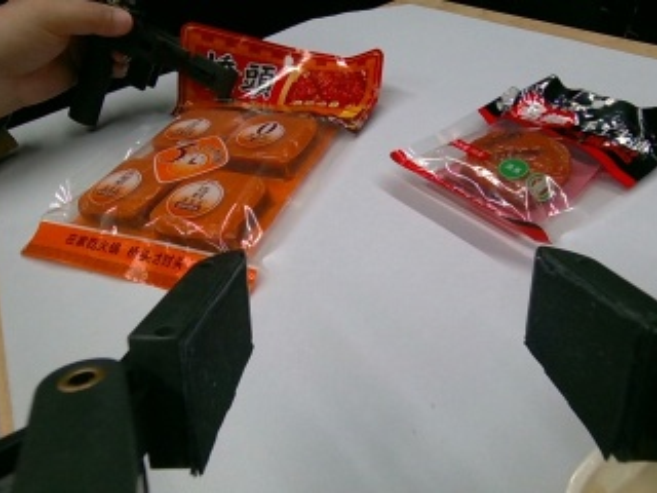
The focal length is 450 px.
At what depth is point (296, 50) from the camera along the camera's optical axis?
15.50 inches

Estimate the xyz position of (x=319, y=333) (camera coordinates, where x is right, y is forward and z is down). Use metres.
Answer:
(-0.004, 0.218, 0.042)

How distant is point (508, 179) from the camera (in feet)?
0.811

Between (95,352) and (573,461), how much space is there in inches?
8.82

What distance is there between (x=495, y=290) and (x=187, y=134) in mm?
255

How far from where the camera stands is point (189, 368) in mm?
68

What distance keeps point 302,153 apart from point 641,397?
0.909 feet

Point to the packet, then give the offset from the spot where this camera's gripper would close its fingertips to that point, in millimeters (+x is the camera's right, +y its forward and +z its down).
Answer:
(545, 155), offset (113, 145, -61)

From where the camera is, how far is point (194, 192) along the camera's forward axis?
285mm

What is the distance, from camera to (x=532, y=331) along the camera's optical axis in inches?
3.75

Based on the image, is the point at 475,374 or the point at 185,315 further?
the point at 475,374

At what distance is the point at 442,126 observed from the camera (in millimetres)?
337

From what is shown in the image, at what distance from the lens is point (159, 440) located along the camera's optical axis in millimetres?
71

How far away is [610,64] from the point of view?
0.366 m

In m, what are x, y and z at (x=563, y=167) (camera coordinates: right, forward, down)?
(0.136, 0.250, -0.046)

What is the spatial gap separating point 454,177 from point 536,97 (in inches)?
4.46

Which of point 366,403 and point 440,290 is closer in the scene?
point 366,403

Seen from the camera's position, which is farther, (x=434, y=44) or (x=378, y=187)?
(x=434, y=44)
